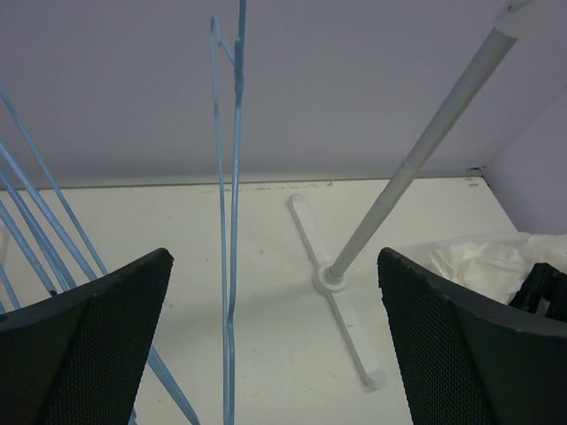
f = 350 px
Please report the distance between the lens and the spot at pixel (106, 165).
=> 637 mm.
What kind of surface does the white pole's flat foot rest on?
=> A plain white surface
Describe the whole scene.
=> Two dark gripper fingers reach in from the lower corners over a white surface with a plain grey wall behind it. A slanted white pole rises from a long, flat foot, and several thin blue strands hang or stretch across the left and middle. At the right edge there is some crumpled white material next to something black.
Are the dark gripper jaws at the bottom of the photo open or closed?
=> Open
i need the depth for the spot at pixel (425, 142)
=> 341 mm.
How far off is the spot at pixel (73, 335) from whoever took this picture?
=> 82 mm.
